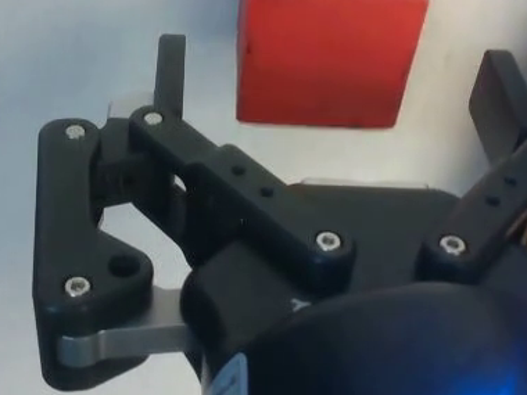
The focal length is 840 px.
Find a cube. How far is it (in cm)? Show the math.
Location: (329, 14)
Opposite edges: (238, 13), (421, 23)
Span in pixels = √((421 - 238)² + (23 - 13)²) = 183 px
Actual span ≈ 5.1 cm
Depth = focal length × actual span / span in pixels = 840 × 5.1 / 183 = 23.4 cm
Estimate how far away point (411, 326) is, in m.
0.115
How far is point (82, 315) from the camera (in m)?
0.137
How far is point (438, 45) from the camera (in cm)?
29.7
